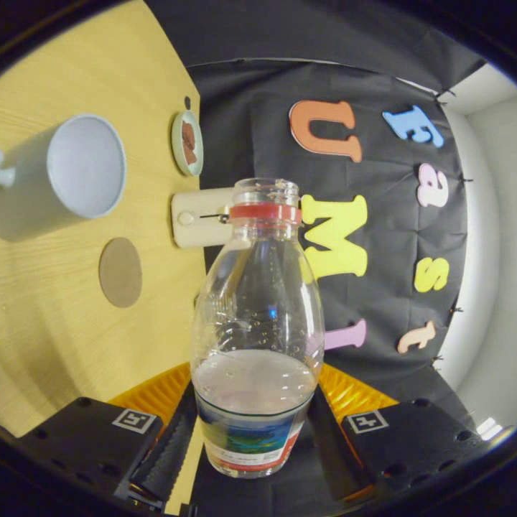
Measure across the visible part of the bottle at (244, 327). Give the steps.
Physical span: about 5.6 cm
Endpoints: (193, 324), (324, 332)
Span in pixels = sqrt((324 - 193)^2 + (332 - 324)^2) = 131 px
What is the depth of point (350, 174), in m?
0.791
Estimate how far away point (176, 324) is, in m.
0.471
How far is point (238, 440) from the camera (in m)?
0.082
